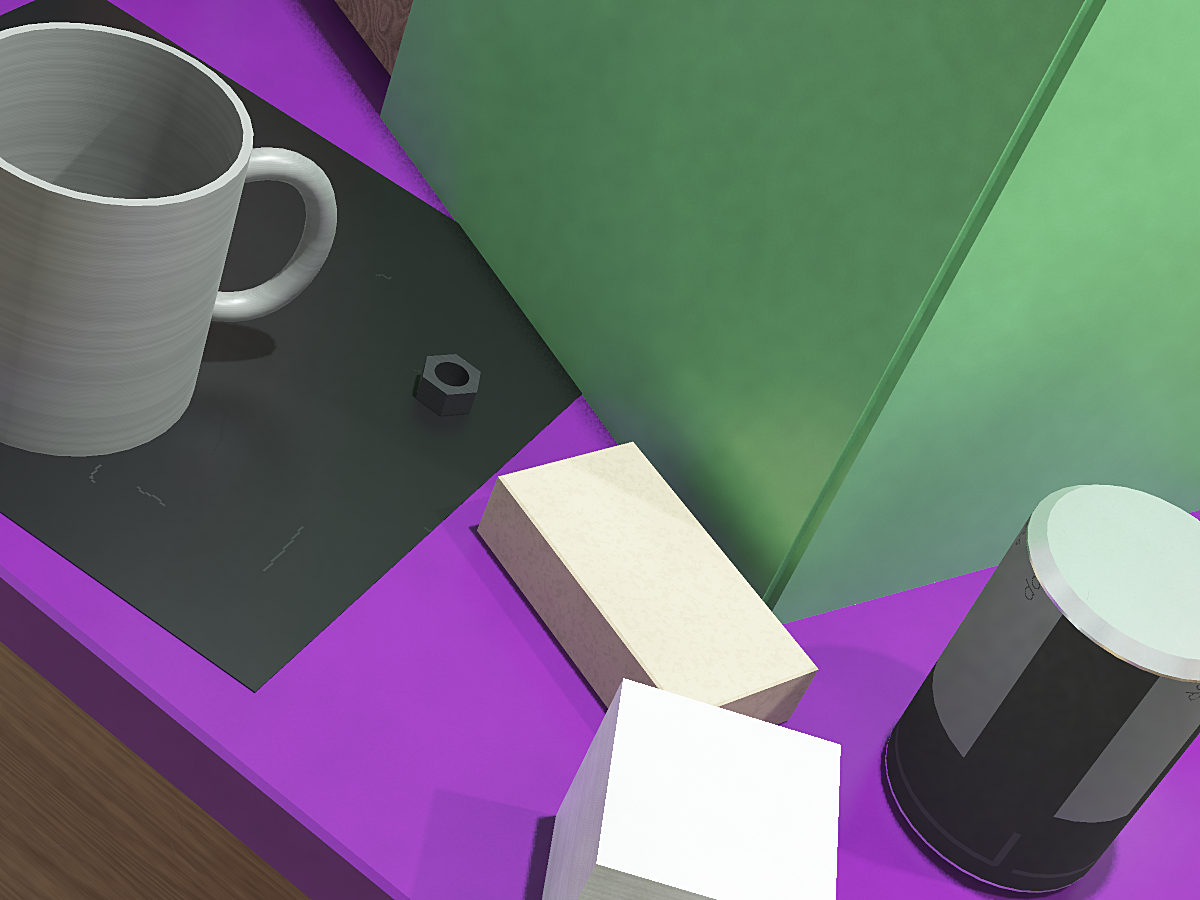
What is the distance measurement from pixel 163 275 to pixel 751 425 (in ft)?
0.624

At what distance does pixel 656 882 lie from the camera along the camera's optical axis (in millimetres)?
501

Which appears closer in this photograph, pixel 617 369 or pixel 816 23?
pixel 816 23

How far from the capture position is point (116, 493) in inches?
24.50

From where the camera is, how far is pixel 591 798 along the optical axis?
53.6 cm

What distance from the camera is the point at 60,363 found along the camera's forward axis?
600 millimetres

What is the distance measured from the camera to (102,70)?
630 millimetres

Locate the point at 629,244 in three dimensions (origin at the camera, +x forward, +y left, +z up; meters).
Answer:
(0.688, -0.010, 0.070)

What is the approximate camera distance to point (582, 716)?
0.617 metres

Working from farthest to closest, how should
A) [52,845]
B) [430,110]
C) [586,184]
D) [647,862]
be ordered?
[52,845] > [430,110] > [586,184] > [647,862]

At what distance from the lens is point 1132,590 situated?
56.3cm

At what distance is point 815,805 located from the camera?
1.754 ft

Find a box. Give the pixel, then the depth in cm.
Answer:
(640,586), 62.6 cm

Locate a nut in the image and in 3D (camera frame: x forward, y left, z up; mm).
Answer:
(448, 384), at (706, 53, 23)

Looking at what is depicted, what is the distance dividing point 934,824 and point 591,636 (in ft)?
0.387

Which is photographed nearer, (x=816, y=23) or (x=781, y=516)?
(x=816, y=23)

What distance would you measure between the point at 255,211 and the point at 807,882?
35.0 centimetres

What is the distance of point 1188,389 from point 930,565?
0.358 feet

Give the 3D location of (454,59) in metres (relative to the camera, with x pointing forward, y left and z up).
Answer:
(0.760, 0.054, 0.146)
